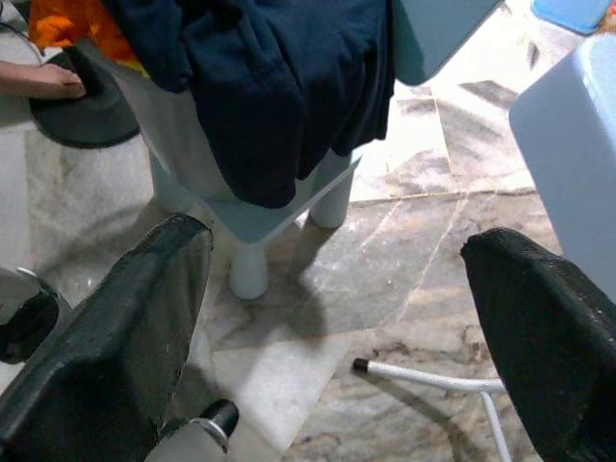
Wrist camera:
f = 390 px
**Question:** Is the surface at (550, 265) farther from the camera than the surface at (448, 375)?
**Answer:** no

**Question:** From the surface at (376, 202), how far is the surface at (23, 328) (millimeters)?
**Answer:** approx. 733 mm

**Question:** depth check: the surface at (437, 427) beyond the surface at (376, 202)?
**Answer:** no

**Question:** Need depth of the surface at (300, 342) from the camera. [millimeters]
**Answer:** approx. 810 mm

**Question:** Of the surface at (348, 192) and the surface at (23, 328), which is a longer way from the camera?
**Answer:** the surface at (348, 192)

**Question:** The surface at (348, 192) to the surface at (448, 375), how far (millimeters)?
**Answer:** approx. 447 mm

